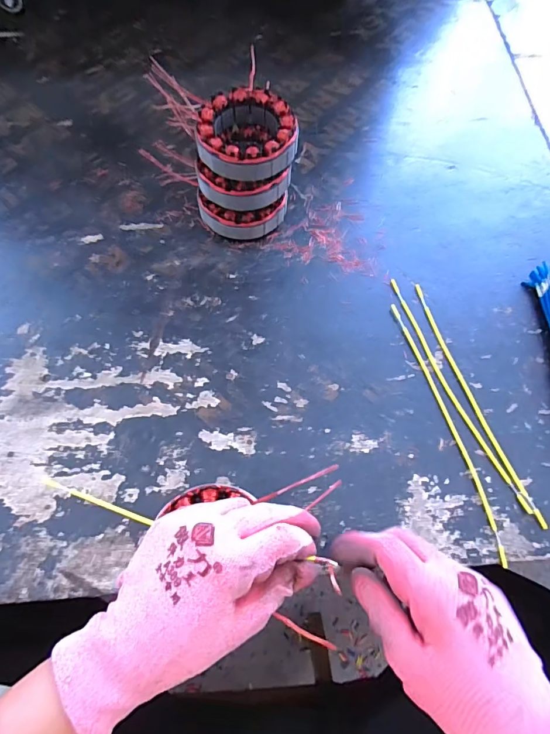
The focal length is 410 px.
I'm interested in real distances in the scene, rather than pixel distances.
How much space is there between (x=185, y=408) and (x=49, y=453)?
0.110 meters

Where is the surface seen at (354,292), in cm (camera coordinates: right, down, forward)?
(7.6, -7.2, 40.0)

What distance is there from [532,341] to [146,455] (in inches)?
14.05

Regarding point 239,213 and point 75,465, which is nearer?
point 75,465

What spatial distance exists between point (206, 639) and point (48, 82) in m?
0.608

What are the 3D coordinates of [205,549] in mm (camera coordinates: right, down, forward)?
(-37, 99, 224)

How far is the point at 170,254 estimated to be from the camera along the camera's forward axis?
1.344 ft

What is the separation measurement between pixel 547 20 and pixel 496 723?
77.5 centimetres

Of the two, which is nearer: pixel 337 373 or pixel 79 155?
pixel 337 373

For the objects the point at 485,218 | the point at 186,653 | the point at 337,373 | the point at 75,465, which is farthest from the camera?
the point at 485,218

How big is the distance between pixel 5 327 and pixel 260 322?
0.743 feet

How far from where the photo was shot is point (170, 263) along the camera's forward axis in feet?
1.327

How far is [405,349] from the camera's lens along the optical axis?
378 mm

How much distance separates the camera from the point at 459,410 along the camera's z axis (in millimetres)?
355

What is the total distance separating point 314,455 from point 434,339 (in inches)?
6.21

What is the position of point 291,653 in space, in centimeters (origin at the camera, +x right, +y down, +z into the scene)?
(3.0, 51.4, 74.4)

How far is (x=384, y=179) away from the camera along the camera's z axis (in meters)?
0.463

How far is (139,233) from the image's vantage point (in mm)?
419

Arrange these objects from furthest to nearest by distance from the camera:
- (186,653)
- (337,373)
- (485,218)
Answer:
(485,218) > (337,373) > (186,653)

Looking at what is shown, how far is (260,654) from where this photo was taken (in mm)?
738

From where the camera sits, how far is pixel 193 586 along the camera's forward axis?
21.6 cm

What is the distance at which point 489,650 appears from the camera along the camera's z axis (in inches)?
8.21

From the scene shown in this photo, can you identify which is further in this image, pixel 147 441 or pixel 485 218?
pixel 485 218
